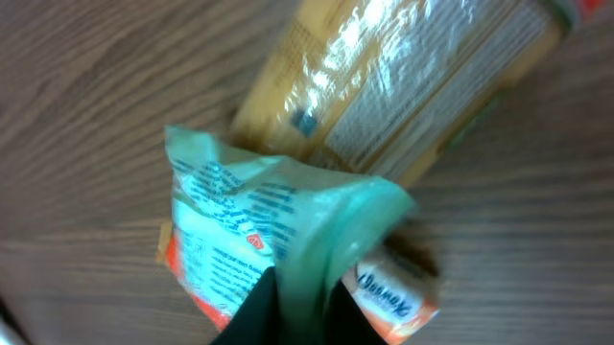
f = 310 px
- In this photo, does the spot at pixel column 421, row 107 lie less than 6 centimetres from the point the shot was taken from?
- no
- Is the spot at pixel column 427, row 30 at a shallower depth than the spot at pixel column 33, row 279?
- yes
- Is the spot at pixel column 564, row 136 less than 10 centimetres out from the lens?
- no
